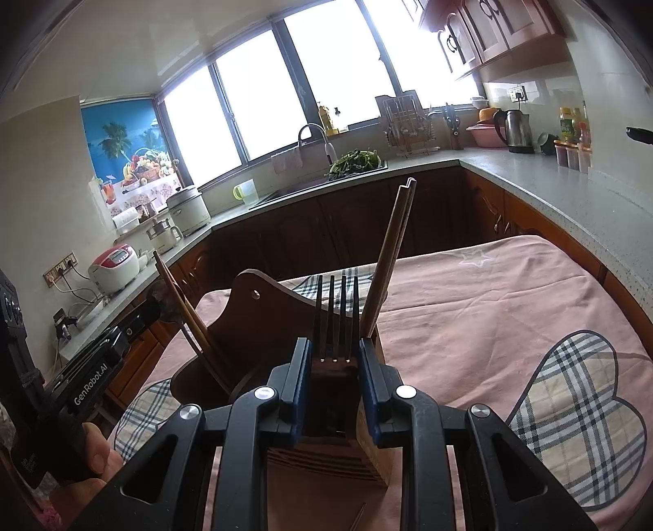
Q1. Please tell me whether pixel [133, 336] or pixel [196, 299] is farther from the camera.
A1. Pixel [196, 299]

Q2. What distance is pixel [261, 262] from the camera at? Say it as you would aloud.
A2. One hundred forty-six centimetres

Q3. What depth does the camera see pixel [251, 355] at? Say it as you would aloud.
A3. Seventeen centimetres

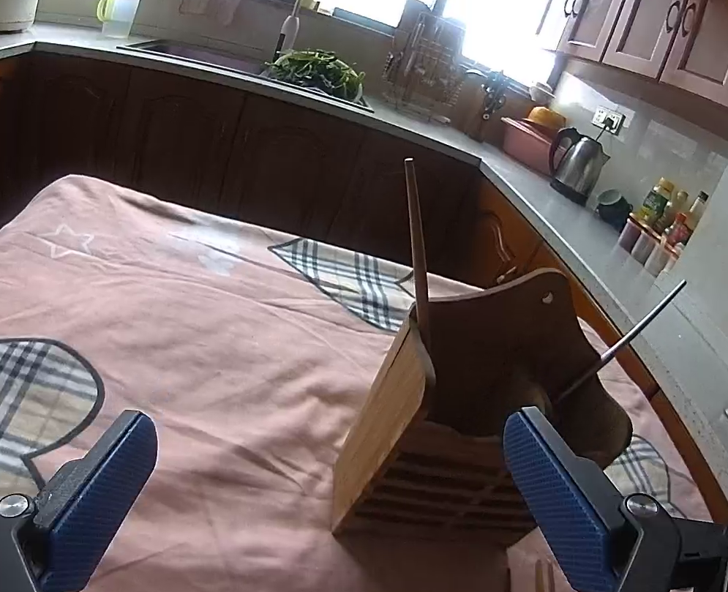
Q4. Please tell me whether pixel [247, 179] or pixel [554, 390] is farther from the camera.
A4. Pixel [247, 179]

Q5. What distance is pixel [480, 588] from the camera at? Say it as you would aloud.
A5. Twenty-five centimetres

Q6. What depth does the camera see pixel [520, 388] at? Say it as you would aloud.
A6. Twenty-four centimetres

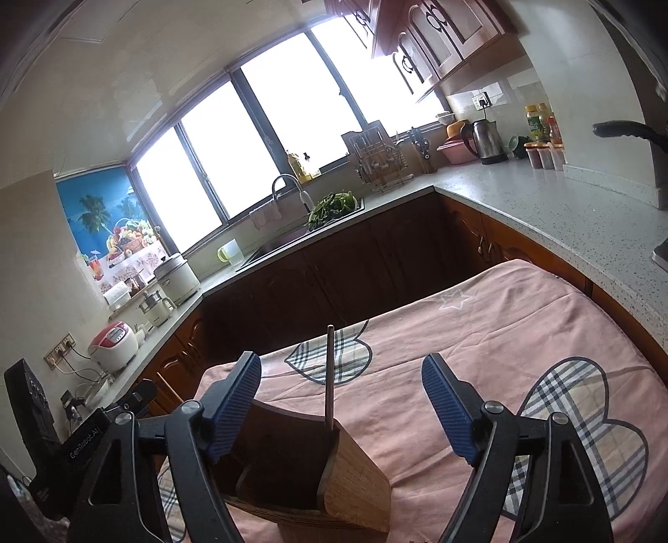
Q7. Please tell me whether pixel [550, 238] or pixel [349, 90] is farther from the camera.
A7. Pixel [349, 90]

Q8. What distance is pixel [285, 206] from the camera at? Say it as you would aloud.
A8. One hundred sixty-six centimetres

Q9. What depth does the camera see pixel [160, 402] at? Say it as you would aloud.
A9. Eighty-seven centimetres

